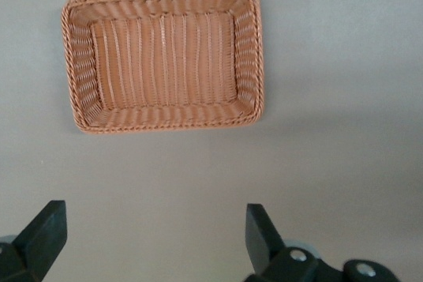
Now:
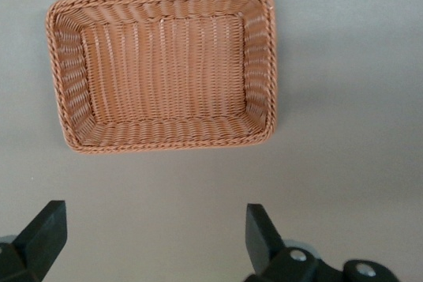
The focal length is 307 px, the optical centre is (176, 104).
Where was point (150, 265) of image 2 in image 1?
[149, 246]
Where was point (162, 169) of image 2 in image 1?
[162, 152]
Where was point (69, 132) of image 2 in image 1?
[78, 114]
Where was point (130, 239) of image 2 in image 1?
[131, 220]
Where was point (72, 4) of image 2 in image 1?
[85, 0]
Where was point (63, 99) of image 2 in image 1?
[74, 84]
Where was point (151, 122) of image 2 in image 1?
[151, 107]
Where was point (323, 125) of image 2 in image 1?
[307, 112]
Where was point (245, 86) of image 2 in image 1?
[236, 75]
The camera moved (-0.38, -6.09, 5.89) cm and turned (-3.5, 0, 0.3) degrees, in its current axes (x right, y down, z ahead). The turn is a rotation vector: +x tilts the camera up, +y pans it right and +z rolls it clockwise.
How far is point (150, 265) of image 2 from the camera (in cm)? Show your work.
In image 1: (149, 246)
Lens distortion: small
With the camera's turn undone = (149, 246) rotated by (3.5, 0, -0.3) degrees = (150, 224)
Disparity in y = 224 − 265 = -41 px
Pixels from centre = 224 − 104 = 120 px
Depth = (focal length × move down − pixels from centre × move ahead) / disparity = (307 × (-6.09) − 120 × 5.89) / (-41) = (-1869.63 − 706.8) / (-41) = -2576.43 / (-41) = 62.8 cm
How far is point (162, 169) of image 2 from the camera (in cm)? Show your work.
In image 1: (162, 152)
Lens distortion: small
With the camera's turn undone = (162, 152) rotated by (3.5, 0, -0.3) degrees = (162, 133)
Disparity in y = 133 − 169 = -36 px
Pixels from centre = 133 − 104 = 29 px
Depth = (focal length × move down − pixels from centre × move ahead) / disparity = (307 × (-6.09) − 29 × 5.89) / (-36) = (-1869.63 − 170.81) / (-36) = -2040.44 / (-36) = 56.7 cm
